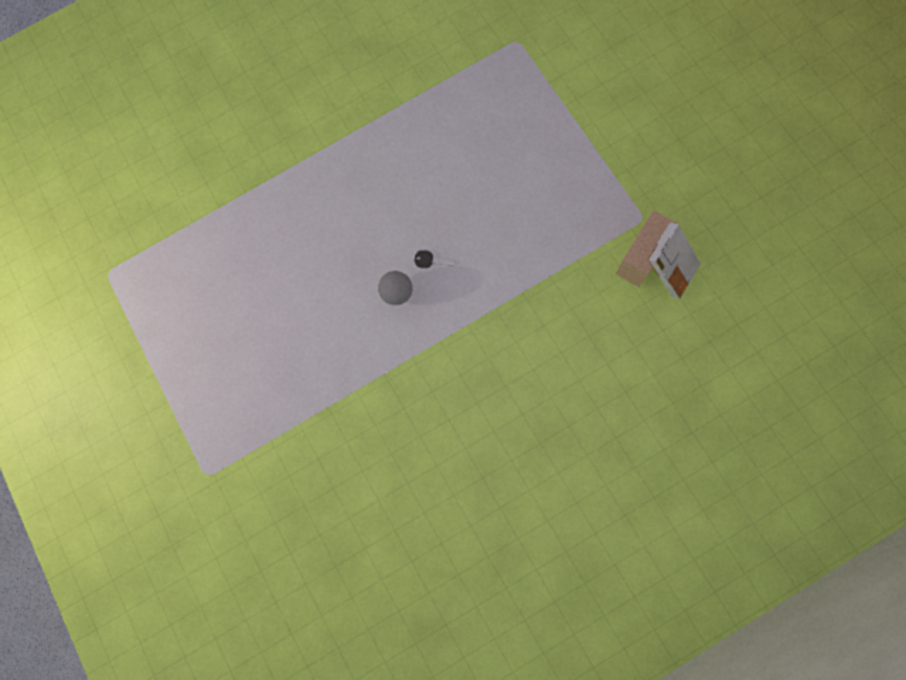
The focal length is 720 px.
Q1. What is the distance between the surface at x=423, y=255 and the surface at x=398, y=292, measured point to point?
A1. 6.8 centimeters

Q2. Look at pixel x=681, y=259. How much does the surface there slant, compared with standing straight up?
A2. 36°

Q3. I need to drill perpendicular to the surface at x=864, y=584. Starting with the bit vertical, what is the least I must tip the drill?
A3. 90°

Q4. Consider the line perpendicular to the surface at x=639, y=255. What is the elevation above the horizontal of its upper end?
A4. 90°

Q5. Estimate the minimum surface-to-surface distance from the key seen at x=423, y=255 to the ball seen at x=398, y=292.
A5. 2.3 centimeters

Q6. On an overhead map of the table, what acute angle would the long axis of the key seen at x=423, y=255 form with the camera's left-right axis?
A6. 11°

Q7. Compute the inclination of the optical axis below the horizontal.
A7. 77°

